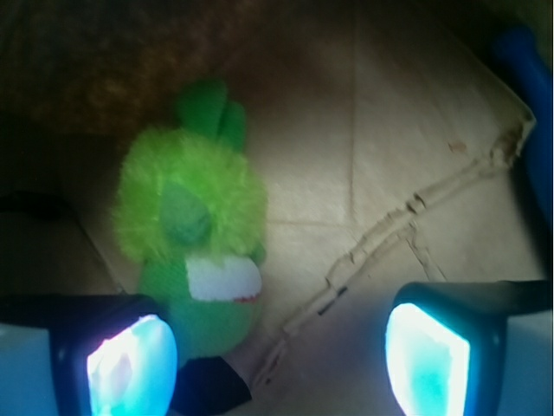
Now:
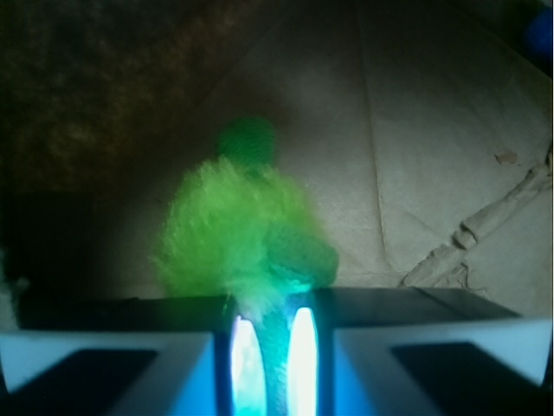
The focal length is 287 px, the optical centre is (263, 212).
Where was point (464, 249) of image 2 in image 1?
[414, 212]
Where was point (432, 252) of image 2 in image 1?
[388, 214]
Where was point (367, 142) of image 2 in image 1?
[349, 120]
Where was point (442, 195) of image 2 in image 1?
[403, 168]
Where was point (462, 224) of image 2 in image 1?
[415, 193]
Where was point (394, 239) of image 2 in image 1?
[359, 199]
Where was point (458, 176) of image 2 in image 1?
[418, 155]
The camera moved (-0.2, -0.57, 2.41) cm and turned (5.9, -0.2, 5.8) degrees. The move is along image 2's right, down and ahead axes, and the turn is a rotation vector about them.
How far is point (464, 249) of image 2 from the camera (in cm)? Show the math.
Match in image 1: (414, 212)
Lens distortion: too large to triangulate
Depth by eye ≈ 8.1 cm
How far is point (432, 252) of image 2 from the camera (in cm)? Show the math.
Match in image 1: (388, 214)
Lens distortion: small
With the camera's turn undone = (388, 214) rotated by (-5.9, 0.2, -5.8) degrees = (391, 231)
Disparity in x = 391 - 432 = -41 px
Pixels from centre = 391 - 263 = 128 px
Depth = (focal length · move right - pixels from centre · move ahead) / disparity = (287 · (-0.2) - 128 · 2.41) / (-41) = (-57.4 - 308.48) / (-41) = -365.88 / (-41) = 8.9 cm
